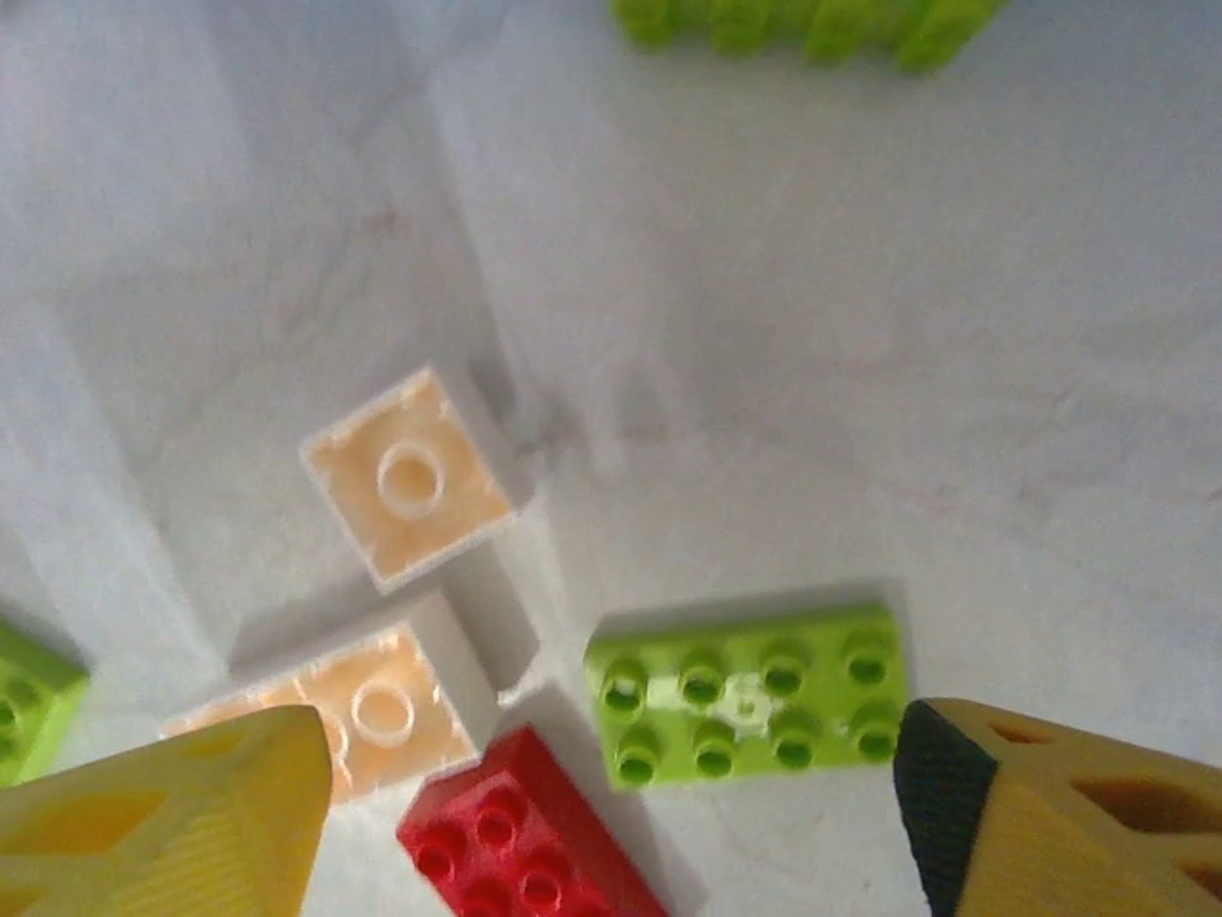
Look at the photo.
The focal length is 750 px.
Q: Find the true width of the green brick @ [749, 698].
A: approximately 1.2 inches
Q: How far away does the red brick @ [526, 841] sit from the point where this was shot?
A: approximately 6.2 inches
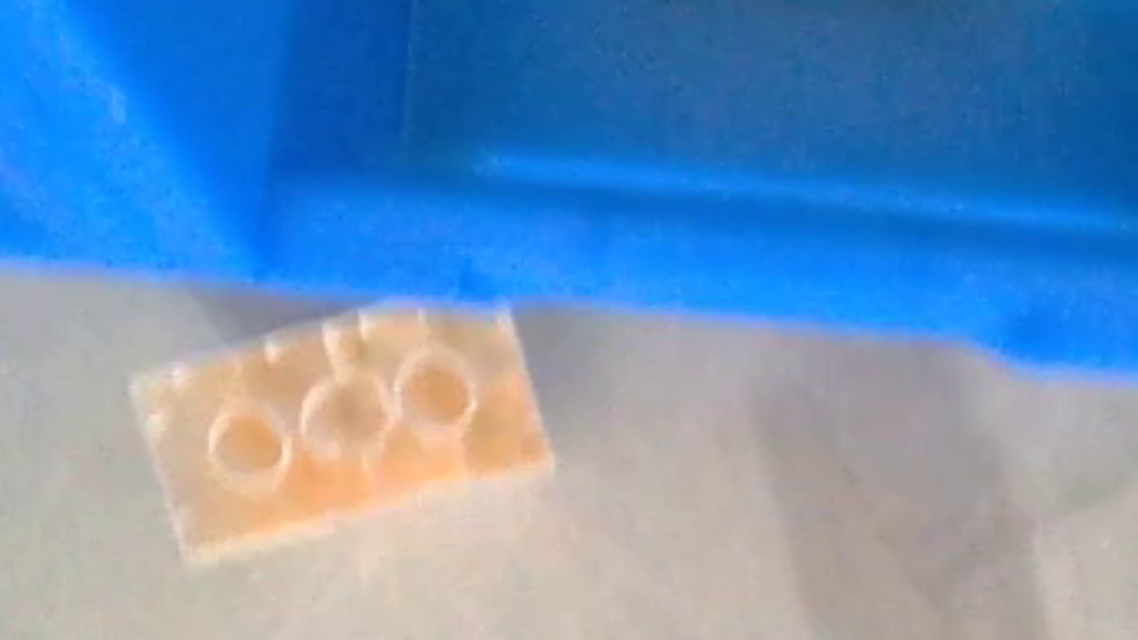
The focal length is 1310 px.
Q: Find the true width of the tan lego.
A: approximately 1.2 inches
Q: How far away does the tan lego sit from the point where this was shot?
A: approximately 8.3 inches
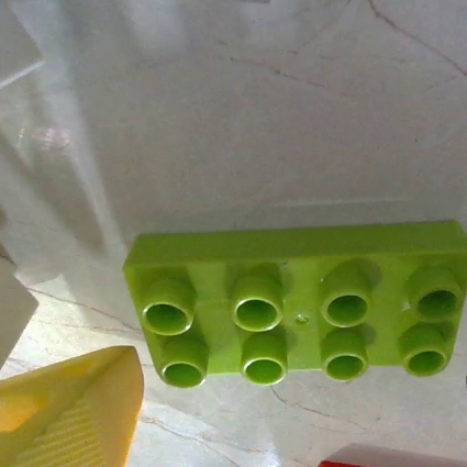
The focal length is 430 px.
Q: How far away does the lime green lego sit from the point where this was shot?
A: approximately 3.3 inches
